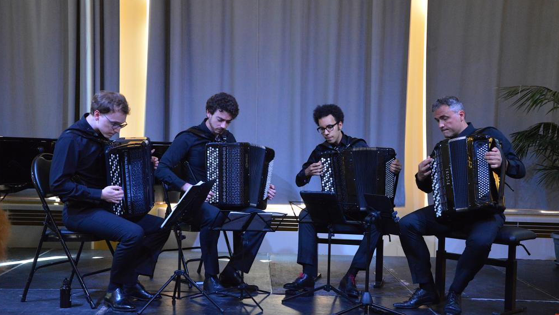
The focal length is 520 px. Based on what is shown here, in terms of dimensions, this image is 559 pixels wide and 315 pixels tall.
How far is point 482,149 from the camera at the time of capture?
336 cm

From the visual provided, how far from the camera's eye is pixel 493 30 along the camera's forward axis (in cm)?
542

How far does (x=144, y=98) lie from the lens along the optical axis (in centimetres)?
575

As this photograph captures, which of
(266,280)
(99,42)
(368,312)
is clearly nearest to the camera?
(368,312)

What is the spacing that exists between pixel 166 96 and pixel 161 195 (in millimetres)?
1106

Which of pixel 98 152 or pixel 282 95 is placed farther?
pixel 282 95

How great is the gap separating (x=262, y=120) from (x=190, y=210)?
2.33 meters

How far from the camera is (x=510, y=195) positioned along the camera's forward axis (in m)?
5.42

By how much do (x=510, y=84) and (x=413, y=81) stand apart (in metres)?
0.99

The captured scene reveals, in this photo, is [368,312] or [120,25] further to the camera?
[120,25]

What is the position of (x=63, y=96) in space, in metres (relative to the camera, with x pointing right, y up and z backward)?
(-2.28, 0.65, -5.51)

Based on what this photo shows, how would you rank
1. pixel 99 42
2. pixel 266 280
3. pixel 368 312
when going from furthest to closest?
pixel 99 42, pixel 266 280, pixel 368 312

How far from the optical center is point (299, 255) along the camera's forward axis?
13.1 ft

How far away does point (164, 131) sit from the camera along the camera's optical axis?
5567 millimetres

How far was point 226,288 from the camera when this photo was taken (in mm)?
3906

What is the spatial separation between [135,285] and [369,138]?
295cm

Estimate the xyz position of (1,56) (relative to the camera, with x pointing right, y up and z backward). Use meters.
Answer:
(-2.91, 1.06, -5.46)

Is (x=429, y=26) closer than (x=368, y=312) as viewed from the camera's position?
No

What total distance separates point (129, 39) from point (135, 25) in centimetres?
17

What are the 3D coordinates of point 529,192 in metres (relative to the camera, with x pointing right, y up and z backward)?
(2.60, -0.36, -5.44)

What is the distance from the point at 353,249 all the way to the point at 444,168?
2242 mm

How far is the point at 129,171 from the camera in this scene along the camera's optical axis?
3383 mm

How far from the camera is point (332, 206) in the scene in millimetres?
3427
